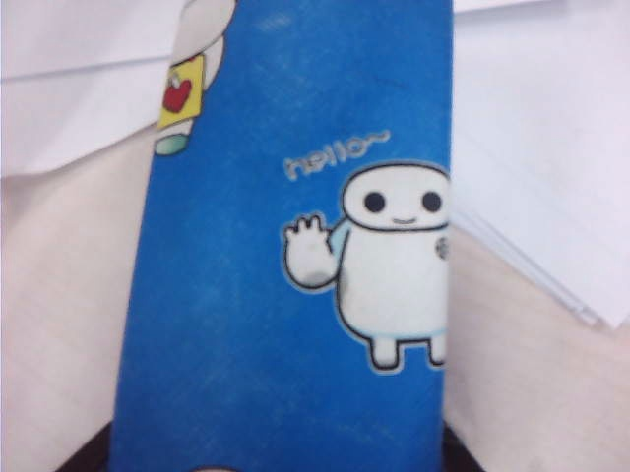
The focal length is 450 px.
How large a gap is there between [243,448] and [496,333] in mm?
107

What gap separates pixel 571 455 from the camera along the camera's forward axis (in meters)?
0.143

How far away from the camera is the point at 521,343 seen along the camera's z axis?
0.497ft

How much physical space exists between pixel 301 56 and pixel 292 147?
2.0cm

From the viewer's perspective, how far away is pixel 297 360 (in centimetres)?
7.8

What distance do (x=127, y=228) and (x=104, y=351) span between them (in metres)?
0.047

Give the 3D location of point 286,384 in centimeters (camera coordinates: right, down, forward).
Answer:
(-0.6, 2.6, 7.7)

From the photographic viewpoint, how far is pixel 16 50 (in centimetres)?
19.8

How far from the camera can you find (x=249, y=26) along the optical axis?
3.72 inches

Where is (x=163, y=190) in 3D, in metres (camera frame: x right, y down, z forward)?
(-0.031, -0.009, 0.089)

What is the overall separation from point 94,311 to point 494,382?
0.482ft

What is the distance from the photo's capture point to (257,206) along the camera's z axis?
0.279 ft

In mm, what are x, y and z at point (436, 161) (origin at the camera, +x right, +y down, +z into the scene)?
(22, -14, 85)

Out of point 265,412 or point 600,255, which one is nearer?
point 265,412

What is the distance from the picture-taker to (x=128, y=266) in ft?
0.568

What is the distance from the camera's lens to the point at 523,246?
0.157m

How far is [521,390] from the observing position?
0.149 meters

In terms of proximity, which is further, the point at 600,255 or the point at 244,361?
the point at 600,255

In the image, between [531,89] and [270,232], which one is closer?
[270,232]
